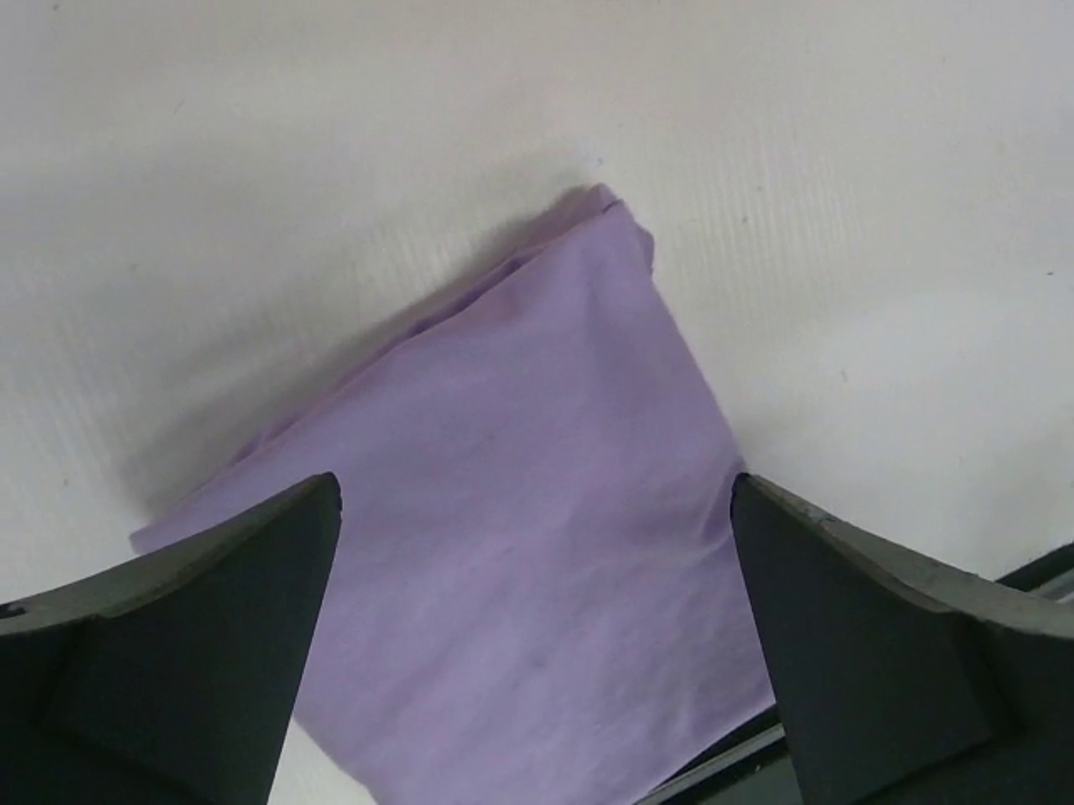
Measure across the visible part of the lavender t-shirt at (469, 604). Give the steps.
Physical size ≈ 23.4 cm
Edge pixels: (308, 732), (718, 408)
Apparent size = √((718 − 308)² + (732 − 408)²) = 523 px
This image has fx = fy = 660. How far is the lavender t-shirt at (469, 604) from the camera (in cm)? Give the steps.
Distance from the camera = focal length × physical size / apparent size = 660 × 23.4 / 523 = 29.5 cm
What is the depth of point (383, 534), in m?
0.278
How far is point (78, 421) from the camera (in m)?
0.237
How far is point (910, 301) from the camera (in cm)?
32.5
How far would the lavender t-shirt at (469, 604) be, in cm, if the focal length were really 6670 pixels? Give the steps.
Distance from the camera = focal length × physical size / apparent size = 6670 × 23.4 / 523 = 298.4 cm
